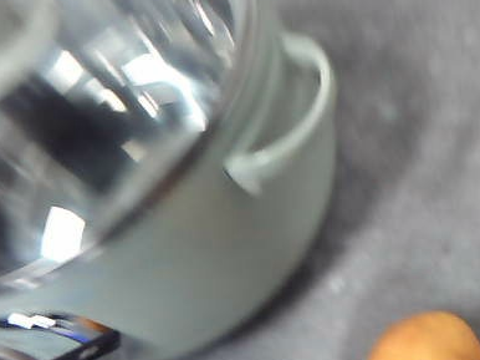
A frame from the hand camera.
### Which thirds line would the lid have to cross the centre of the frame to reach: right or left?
right

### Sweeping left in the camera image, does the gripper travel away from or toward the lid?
toward

